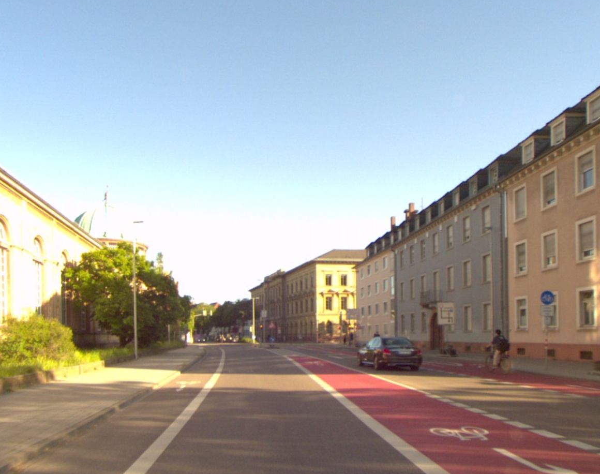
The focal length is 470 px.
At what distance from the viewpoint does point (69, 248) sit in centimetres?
3421

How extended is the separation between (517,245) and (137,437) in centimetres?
2869

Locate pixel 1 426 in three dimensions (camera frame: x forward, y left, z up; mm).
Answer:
(7687, 5415, -3360)

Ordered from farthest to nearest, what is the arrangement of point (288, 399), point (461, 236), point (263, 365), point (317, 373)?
point (461, 236) → point (263, 365) → point (317, 373) → point (288, 399)

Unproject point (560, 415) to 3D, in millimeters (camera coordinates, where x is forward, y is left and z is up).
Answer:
(8745, -4940, -3390)

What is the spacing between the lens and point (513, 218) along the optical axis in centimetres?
3156

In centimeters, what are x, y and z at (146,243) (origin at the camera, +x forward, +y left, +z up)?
(7711, 2528, -137)

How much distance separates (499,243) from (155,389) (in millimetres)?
26379

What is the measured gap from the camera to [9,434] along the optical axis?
7.09 metres

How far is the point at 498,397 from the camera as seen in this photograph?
11298 mm

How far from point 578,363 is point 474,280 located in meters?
13.1

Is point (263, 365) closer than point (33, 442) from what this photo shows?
No

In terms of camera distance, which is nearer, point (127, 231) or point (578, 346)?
point (578, 346)

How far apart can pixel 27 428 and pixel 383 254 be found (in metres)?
53.1

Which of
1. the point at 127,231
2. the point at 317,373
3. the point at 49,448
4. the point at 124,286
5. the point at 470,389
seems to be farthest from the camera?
the point at 127,231

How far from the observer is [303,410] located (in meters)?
9.62

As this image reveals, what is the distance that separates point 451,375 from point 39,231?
25.4 meters

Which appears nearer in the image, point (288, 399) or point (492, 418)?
point (492, 418)

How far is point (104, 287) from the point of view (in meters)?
31.7

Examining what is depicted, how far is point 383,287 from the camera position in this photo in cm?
5773

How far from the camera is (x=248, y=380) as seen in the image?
16.5m

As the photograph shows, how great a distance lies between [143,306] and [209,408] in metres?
23.1

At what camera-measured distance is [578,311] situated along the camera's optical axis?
24719mm
